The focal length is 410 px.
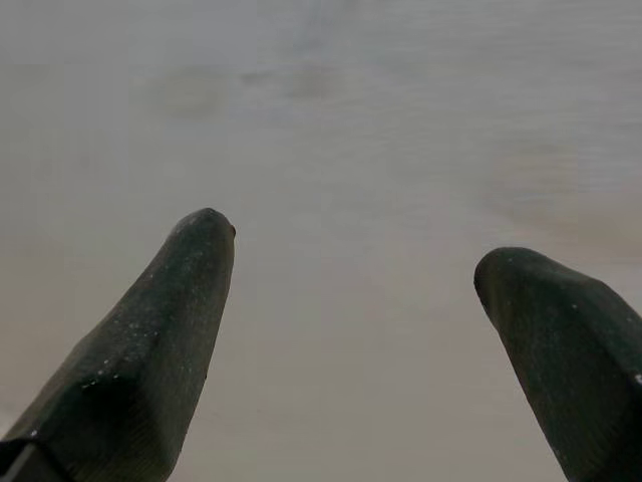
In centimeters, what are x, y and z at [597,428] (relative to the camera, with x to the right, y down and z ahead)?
(4.2, 2.9, 6.2)

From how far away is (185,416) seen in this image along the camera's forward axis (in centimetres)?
7.3

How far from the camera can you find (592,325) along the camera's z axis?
0.064m

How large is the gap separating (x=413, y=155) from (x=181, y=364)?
19.5cm

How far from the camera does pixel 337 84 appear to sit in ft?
0.760

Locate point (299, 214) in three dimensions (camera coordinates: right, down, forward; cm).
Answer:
(-1.5, -1.5, 27.8)

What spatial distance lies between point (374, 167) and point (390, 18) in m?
0.079

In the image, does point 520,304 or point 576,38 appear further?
point 576,38

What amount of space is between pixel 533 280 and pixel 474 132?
0.513 ft

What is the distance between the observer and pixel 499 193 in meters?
0.226

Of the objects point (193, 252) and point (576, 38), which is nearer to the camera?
point (193, 252)

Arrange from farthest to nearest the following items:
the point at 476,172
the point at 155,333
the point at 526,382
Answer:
the point at 476,172, the point at 526,382, the point at 155,333

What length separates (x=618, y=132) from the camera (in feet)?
0.636

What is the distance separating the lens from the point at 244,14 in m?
0.233

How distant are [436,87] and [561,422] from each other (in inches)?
7.14

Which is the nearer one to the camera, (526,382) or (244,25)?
(526,382)

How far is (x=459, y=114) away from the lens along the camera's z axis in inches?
8.48

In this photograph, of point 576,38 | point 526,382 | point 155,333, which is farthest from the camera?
point 576,38

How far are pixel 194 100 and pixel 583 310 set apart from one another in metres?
0.260

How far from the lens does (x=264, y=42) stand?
23.6cm

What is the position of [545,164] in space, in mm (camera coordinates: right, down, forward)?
(117, -37, 211)

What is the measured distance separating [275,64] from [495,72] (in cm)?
12.1

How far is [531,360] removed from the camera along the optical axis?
7.9 cm
